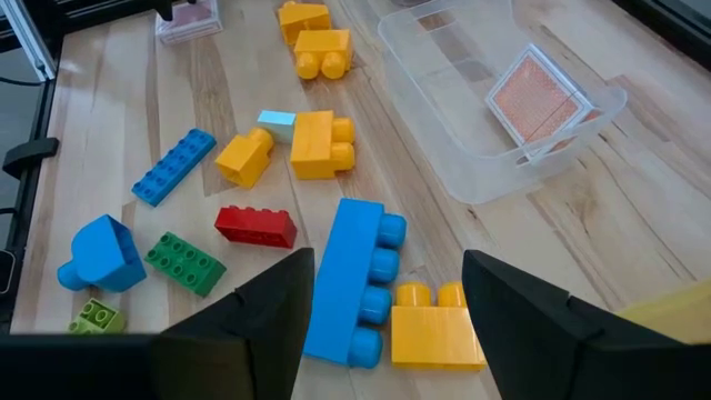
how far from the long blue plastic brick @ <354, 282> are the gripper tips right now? The gap from the gripper tips to the long blue plastic brick @ <354, 282> is around 17.2 cm.
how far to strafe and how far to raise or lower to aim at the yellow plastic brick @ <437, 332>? Lining up the fingers on the yellow plastic brick @ <437, 332> means moving them 4.6 cm to the right and 11.5 cm down.
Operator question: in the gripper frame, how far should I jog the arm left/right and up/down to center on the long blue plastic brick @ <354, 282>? The sideways and vertical offset from the gripper's axis to the long blue plastic brick @ <354, 282> is 1.1 cm to the left and 9.9 cm down.
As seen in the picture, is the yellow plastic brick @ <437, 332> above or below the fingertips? In the picture, the yellow plastic brick @ <437, 332> is below the fingertips.
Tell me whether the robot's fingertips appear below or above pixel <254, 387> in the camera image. The robot's fingertips appear above pixel <254, 387> in the camera image.
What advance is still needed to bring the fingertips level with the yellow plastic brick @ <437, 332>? The along-axis distance from the fingertips to the yellow plastic brick @ <437, 332> works out to 10.4 cm.
